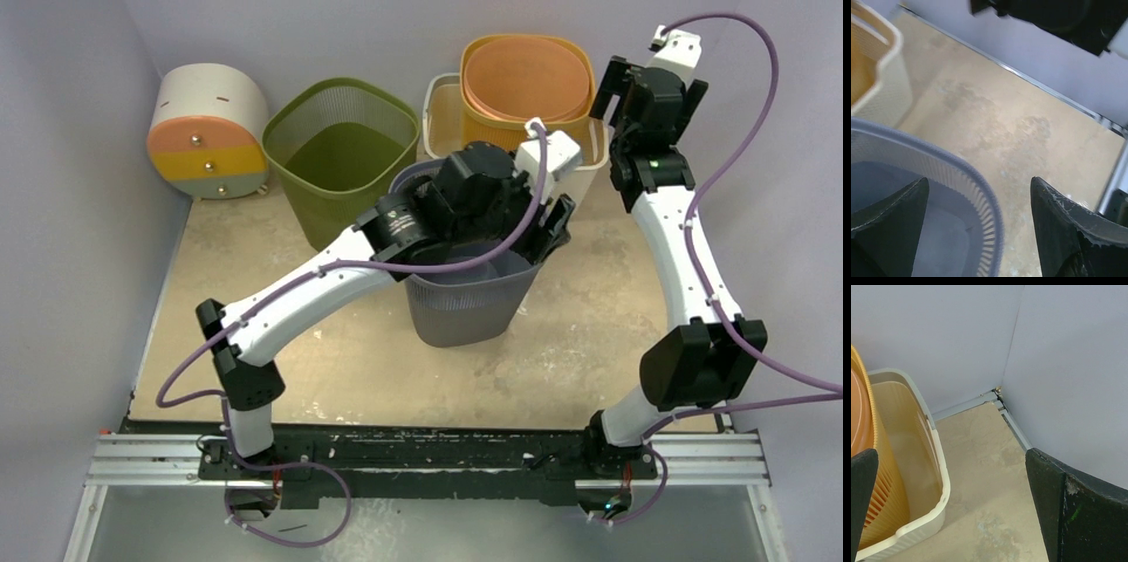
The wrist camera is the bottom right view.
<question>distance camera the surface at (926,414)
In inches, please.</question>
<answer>~14.1 inches</answer>
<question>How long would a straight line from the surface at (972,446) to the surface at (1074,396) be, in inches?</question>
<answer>~9.2 inches</answer>
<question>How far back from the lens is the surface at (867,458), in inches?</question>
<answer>~4.9 inches</answer>
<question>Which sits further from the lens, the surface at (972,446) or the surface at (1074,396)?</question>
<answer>the surface at (972,446)</answer>
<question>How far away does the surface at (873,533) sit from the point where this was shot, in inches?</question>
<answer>~11.3 inches</answer>
